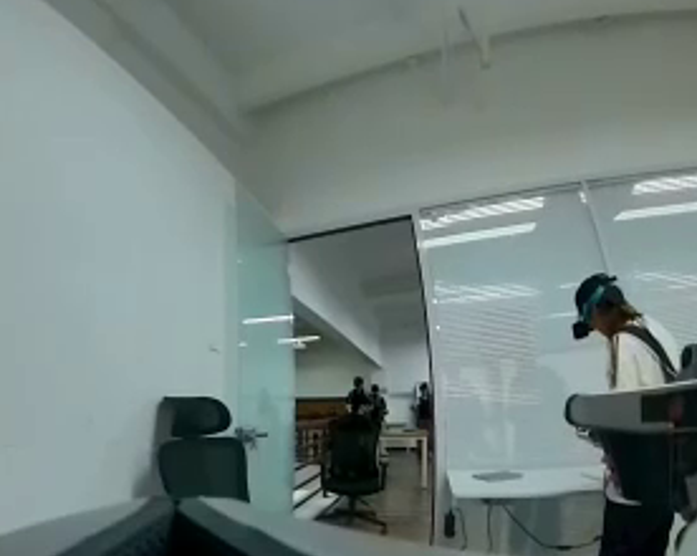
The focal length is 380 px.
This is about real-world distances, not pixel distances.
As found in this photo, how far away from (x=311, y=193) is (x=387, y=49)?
3.968 feet

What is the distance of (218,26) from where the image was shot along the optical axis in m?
2.342

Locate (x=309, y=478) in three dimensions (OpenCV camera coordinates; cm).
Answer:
(-30.6, 223.0, 403.6)

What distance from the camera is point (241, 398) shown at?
72.78 inches

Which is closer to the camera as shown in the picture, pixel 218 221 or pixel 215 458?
pixel 215 458

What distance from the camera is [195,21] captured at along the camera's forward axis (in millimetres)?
2237

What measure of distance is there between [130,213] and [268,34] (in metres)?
1.998

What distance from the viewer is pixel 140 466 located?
109.2cm

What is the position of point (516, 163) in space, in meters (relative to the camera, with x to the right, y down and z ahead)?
(1.179, -0.774, 2.780)

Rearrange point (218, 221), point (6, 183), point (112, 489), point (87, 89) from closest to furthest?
point (6, 183), point (112, 489), point (87, 89), point (218, 221)

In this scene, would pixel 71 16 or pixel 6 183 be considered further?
pixel 71 16

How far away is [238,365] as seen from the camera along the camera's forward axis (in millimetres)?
1895

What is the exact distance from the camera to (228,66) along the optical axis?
272.9cm

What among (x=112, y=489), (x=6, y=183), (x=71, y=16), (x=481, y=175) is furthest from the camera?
(x=481, y=175)

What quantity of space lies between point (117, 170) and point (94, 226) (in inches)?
11.31

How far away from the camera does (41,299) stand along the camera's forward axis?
2.638ft

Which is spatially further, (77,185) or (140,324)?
(140,324)

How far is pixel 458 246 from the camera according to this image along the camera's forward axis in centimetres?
271.1

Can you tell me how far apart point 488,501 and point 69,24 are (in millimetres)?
2665

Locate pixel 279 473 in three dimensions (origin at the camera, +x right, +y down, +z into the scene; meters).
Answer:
(-0.349, 1.183, 2.152)

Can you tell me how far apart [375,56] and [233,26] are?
104.7 cm

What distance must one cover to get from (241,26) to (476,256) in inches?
85.89

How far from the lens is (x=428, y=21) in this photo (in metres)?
2.658
